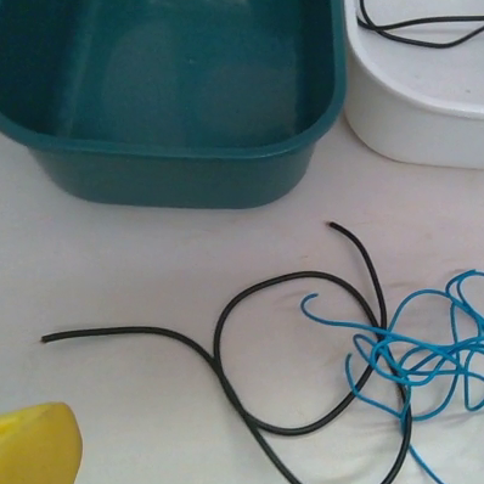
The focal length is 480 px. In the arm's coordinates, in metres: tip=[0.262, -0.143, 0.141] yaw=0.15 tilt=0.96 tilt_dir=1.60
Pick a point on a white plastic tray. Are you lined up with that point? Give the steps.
White plastic tray: at (456, 106)
Going straight down, the gripper lands at: (270, 471)
Error right in the image ~ 0.079 m
Error up in the image ~ 0.153 m
Image right, in the arm's axes = (cos(yaw), sin(yaw)) = (cos(0.15), sin(0.15)) = (0.989, 0.149)
Image up, in the arm's axes = (-sin(yaw), cos(yaw)) = (-0.149, 0.989)
Move = error right * image right + error up * image up = 0.079 * (0.989, 0.149) + 0.153 * (-0.149, 0.989) = (0.055, 0.163) m
Target = tip + move = (0.262, -0.143) + (0.055, 0.163) = (0.317, 0.020) m
Length of the move = sqrt(0.055**2 + 0.163**2) = 0.172 m
Lined up (within 0.02 m)? 0.172 >= 0.02, so no
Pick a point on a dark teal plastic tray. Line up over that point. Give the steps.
Dark teal plastic tray: at (164, 82)
Going straight down, the gripper lands at: (270, 471)
Error right in the image ~ -0.072 m
Error up in the image ~ 0.215 m
Image right, in the arm's axes = (cos(yaw), sin(yaw)) = (cos(0.15), sin(0.15)) = (0.989, 0.149)
Image up, in the arm's axes = (-sin(yaw), cos(yaw)) = (-0.149, 0.989)
Move = error right * image right + error up * image up = -0.072 * (0.989, 0.149) + 0.215 * (-0.149, 0.989) = (-0.103, 0.202) m
Target = tip + move = (0.262, -0.143) + (-0.103, 0.202) = (0.159, 0.059) m
Length of the move = sqrt((-0.103)**2 + 0.202**2) = 0.227 m
Lined up to begin with (within 0.02 m)? 0.227 >= 0.02, so no
